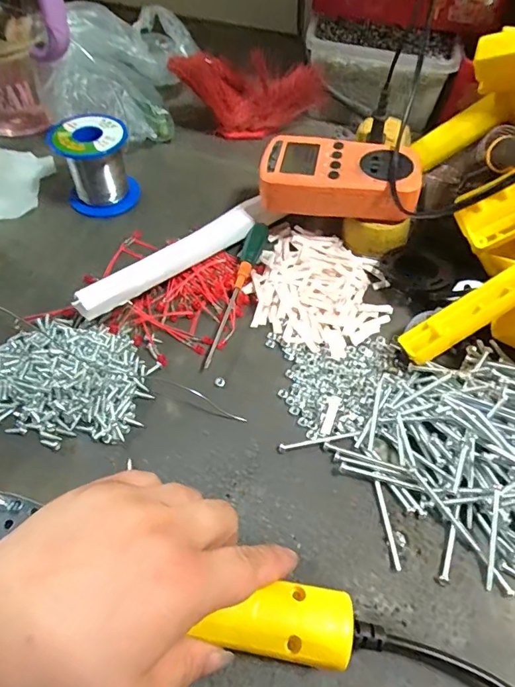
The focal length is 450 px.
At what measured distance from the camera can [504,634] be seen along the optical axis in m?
0.244

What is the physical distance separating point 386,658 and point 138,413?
0.202 meters

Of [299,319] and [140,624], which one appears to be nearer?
[140,624]

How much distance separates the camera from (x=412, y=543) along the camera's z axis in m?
0.263

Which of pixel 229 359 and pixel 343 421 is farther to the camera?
pixel 229 359

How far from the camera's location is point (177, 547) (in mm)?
193

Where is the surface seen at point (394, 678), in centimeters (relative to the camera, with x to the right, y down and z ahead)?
(7.0, 17.2, 23.3)

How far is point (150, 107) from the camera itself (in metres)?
0.473

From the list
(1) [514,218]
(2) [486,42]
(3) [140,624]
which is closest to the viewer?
(3) [140,624]

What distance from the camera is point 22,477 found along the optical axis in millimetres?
287

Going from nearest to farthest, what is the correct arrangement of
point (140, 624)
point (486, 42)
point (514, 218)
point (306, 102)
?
point (140, 624), point (514, 218), point (486, 42), point (306, 102)

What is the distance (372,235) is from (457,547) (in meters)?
0.241

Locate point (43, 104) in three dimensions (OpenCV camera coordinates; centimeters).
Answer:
(-22.6, -25.2, 47.9)

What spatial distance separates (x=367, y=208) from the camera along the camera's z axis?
36.4cm

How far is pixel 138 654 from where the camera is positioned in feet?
0.541

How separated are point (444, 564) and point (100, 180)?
1.313 ft

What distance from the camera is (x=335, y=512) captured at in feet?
0.902

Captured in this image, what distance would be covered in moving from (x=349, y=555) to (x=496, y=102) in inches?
17.52

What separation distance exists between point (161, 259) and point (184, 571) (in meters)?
0.236

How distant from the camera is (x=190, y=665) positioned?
0.198 m

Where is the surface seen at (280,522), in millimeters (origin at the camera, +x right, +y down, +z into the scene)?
(14, 108, 273)

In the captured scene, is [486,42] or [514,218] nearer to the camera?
[514,218]

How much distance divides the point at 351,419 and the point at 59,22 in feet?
1.414
